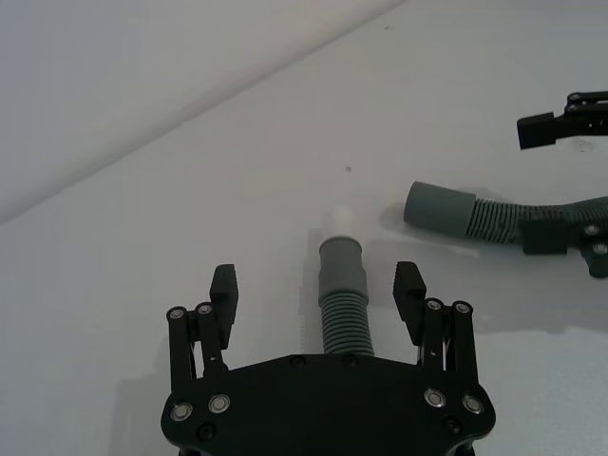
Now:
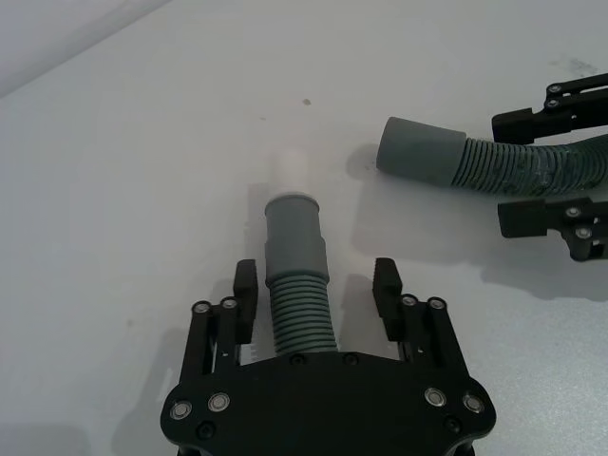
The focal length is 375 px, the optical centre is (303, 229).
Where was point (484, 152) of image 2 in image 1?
[491, 209]
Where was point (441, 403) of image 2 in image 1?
on the gripper
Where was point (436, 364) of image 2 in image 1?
on the gripper
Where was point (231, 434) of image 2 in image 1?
on the gripper
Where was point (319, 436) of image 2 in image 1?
on the gripper
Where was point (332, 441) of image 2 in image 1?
on the gripper
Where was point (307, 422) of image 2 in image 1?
on the gripper
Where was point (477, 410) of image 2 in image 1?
on the gripper
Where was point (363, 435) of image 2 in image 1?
on the gripper
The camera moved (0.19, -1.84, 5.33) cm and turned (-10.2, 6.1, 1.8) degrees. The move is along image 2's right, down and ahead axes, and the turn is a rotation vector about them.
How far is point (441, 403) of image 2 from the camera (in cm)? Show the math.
Match in image 1: it moves with the camera, so can't triangulate
Depth ≈ 9.0 cm
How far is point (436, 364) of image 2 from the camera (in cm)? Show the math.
Match in image 1: it moves with the camera, so can't triangulate
Depth ≈ 11.2 cm
